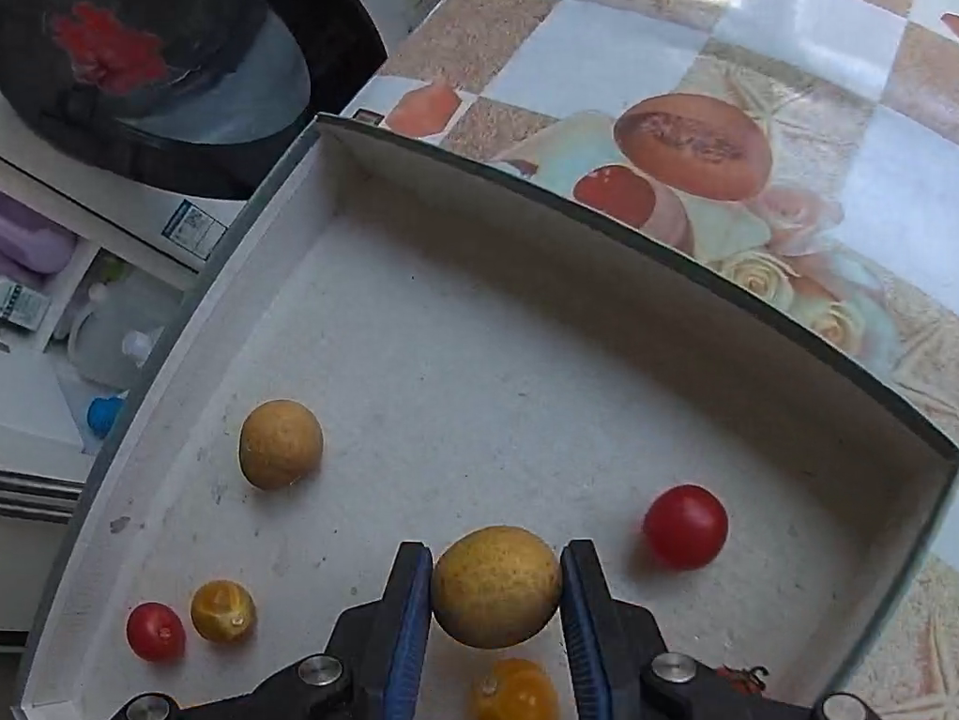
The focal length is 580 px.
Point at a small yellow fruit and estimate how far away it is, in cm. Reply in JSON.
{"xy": [494, 594], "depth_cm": 10.9}
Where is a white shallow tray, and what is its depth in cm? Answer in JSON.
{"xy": [494, 353], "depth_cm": 16.6}
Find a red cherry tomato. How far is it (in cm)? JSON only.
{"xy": [686, 527], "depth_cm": 12.2}
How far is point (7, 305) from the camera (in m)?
0.637
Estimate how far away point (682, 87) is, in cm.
16.9
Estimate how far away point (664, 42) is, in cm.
17.6
